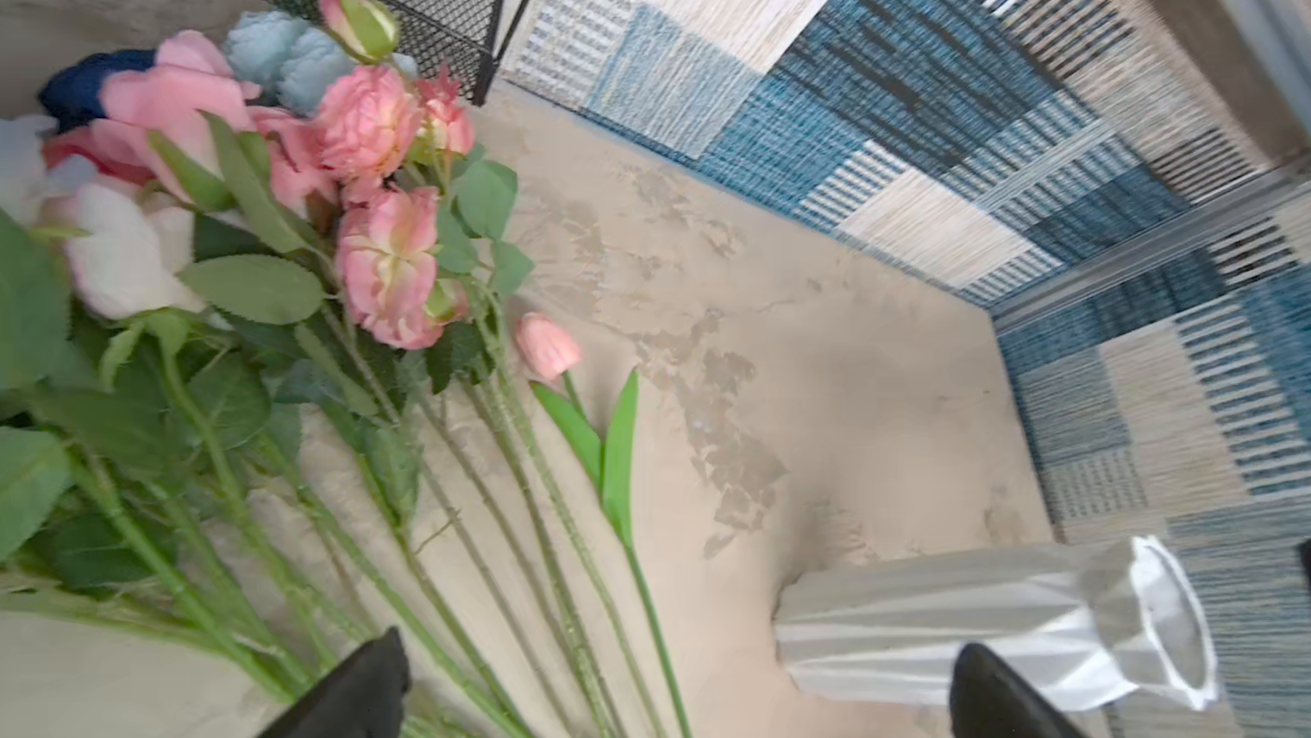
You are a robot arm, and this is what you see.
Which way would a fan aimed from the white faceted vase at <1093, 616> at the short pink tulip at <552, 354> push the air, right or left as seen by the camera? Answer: Left.
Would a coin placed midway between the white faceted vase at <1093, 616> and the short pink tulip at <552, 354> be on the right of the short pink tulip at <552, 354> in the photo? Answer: Yes.
